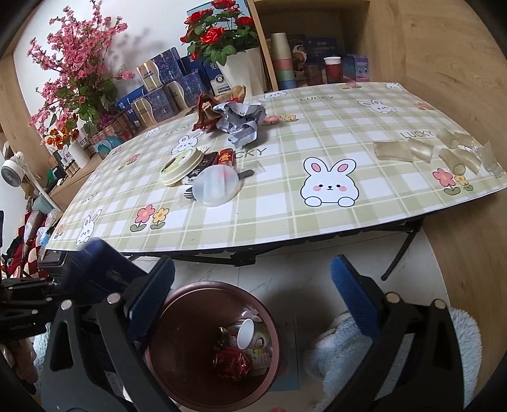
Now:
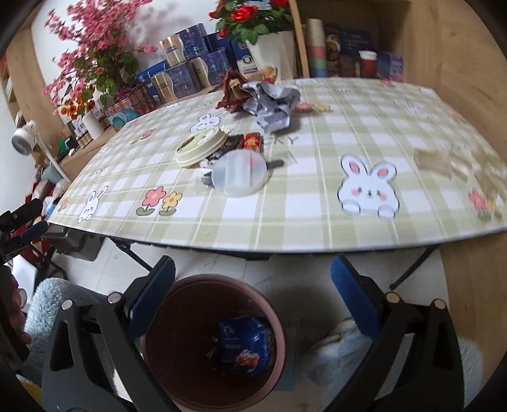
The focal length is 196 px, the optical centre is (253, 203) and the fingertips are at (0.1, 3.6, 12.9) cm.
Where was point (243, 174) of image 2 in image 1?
[219, 186]
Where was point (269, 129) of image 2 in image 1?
[239, 144]
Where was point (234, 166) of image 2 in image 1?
[210, 180]
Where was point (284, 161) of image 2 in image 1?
[254, 170]
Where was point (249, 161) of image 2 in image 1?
[223, 174]
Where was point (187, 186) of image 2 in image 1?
[173, 202]
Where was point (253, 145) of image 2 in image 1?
[227, 160]
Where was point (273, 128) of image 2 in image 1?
[242, 143]
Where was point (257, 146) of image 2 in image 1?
[230, 160]
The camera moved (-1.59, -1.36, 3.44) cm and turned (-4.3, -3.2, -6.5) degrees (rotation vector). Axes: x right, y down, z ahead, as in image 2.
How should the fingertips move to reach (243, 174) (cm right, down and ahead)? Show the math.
In image 1: (219, 186)
Lens distortion: too large to triangulate
Depth by eye ~ 22.0 cm
Right of the camera = (x - centre x) * depth / focal length = (243 - 253) * 22.0 / 196 = -1.1 cm
Down from the camera = (y - centre y) * depth / focal length = (174 - 203) * 22.0 / 196 = -3.3 cm
Offset = (right, down, depth) - fingertips = (-1.1, -3.3, 22.0) - (0.1, 3.6, 12.9) = (-1.2, -6.9, 9.1) cm
Is that point where the fingertips would close? no
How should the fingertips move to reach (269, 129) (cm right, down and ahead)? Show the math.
In image 1: (239, 144)
Lens distortion: too large to triangulate
Depth by eye ~ 26.8 cm
Right of the camera ~ 2.3 cm
Down from the camera ~ -10.7 cm
Offset = (right, down, depth) - fingertips = (2.3, -10.7, 26.8) - (0.1, 3.6, 12.9) = (2.2, -14.3, 13.9) cm
Is that point where the fingertips would close? no
